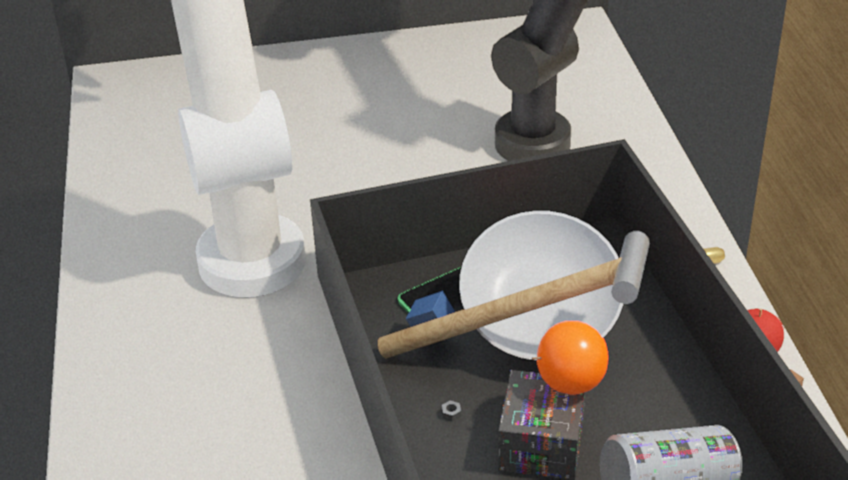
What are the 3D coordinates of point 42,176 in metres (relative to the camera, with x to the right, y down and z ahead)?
(-0.954, -0.159, 3.320)

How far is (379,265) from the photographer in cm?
165.2

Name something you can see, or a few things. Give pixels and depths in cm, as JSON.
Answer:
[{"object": "nut", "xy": [453, 407], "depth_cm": 145.3}, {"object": "box", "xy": [539, 428], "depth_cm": 134.9}]

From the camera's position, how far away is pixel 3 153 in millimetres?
3404

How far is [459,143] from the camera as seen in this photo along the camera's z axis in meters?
1.86

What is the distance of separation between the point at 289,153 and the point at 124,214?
34.1cm

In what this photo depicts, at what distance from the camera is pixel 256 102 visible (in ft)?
4.99

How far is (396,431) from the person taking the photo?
1276mm

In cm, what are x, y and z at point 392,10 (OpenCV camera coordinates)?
(-5.0, -36.1, 208.8)

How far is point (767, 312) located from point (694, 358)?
0.10m

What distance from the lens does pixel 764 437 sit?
55.02 inches

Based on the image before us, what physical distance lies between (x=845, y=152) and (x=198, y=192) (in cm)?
107.5

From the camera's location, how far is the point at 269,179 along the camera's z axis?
1559mm

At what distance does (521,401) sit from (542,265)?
0.22 m

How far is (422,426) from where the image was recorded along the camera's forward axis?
1.44 meters

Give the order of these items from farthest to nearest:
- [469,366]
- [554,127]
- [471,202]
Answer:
[554,127]
[471,202]
[469,366]

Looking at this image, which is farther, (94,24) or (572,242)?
(94,24)
